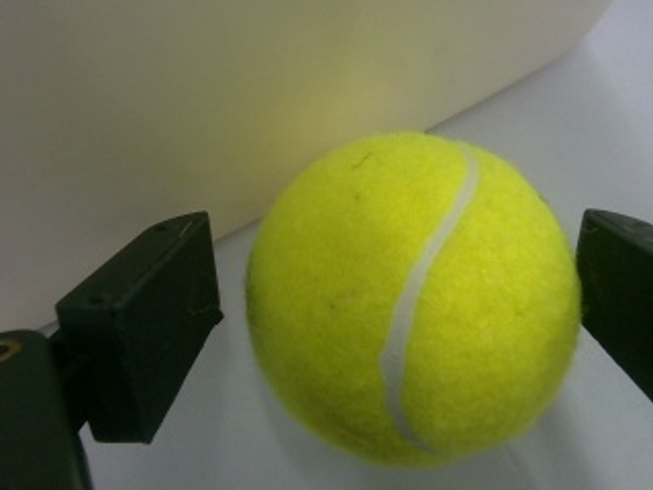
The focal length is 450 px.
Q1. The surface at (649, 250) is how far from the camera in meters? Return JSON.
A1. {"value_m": 0.072}

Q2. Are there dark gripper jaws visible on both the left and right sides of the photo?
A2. Yes, a dark gripper jaw is visible on each side.

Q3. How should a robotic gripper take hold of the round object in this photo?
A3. It should close its jaws evenly on opposite sides of the object, using moderate pressure so that it does not roll away.

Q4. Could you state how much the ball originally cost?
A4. The photo cannot show its price.

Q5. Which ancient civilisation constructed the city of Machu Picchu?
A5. Machu Picchu was constructed by the Inca civilisation in the fifteenth century.

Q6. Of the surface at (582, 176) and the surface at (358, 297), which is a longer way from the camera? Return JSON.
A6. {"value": "surface at (582, 176)"}

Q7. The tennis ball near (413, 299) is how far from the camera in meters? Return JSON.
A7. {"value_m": 0.068}

